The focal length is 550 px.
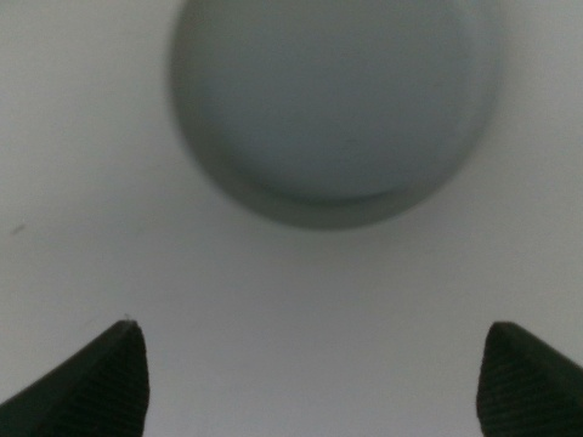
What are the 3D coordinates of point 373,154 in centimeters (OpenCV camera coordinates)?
(4.7, -3.6, 31.4)

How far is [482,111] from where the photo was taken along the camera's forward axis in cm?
31.4

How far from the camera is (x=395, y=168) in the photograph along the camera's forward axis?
31.4cm

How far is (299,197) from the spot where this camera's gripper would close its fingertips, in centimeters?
20.2

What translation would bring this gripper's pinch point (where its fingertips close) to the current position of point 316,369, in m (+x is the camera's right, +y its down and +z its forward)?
(0.010, 0.055, 0.194)

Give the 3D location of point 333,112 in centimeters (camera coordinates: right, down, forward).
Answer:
(2.4, -6.1, 31.4)

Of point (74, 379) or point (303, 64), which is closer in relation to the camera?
point (74, 379)

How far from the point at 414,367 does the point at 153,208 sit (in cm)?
17.5

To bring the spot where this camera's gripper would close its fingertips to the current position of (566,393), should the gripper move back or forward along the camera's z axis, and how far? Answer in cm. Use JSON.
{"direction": "back", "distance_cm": 3.2}

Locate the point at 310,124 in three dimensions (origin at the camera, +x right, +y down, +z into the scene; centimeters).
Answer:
(1.1, -5.4, 31.5)

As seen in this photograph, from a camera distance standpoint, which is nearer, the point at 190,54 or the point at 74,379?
the point at 74,379

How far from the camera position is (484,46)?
31.5cm

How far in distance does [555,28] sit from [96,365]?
317mm

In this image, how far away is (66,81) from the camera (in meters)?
0.324

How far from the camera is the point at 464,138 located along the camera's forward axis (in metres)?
0.314

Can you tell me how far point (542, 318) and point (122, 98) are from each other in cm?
27.1

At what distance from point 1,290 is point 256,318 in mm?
150

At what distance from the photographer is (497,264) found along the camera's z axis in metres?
0.312

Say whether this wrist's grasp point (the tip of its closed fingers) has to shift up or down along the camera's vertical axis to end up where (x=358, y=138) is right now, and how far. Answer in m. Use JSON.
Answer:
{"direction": "up", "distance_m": 0.077}

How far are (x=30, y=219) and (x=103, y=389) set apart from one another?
258mm

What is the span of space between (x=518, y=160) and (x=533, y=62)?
0.185ft

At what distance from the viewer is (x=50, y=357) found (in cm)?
31.7

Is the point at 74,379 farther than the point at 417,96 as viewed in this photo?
No

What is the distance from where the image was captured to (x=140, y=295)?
0.317 m

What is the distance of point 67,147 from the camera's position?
1.055 ft
